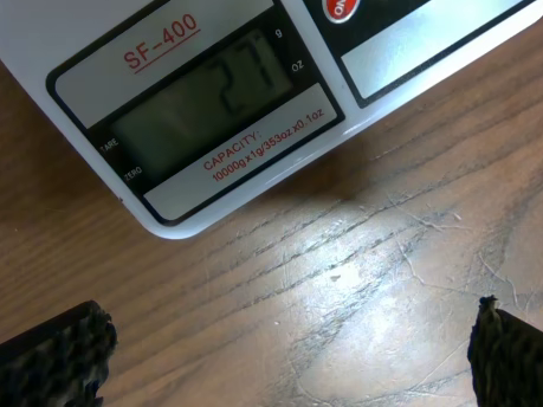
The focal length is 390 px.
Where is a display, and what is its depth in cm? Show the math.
Pixel: (196, 111)
Edges: (132, 155), (277, 59)
Size in the image = √((277 − 132)² + (155 − 59)²) = 174 px
Real size ≈ 5.2 cm
Depth = focal length × real size / size in the image = 390 × 5.2 / 174 = 11.7 cm
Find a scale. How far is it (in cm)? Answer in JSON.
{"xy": [202, 81], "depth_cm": 11.1}
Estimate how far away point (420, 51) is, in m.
0.117
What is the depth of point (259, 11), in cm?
10.7
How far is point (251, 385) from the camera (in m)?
0.161
